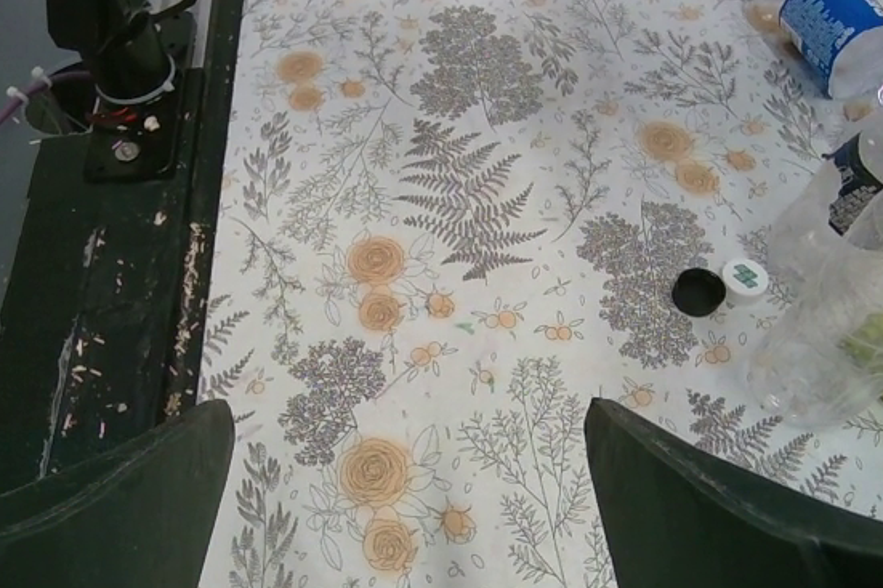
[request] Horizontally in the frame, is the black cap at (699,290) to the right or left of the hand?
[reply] right
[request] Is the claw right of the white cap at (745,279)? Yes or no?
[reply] no
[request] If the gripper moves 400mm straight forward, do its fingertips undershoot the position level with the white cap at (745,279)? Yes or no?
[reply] no
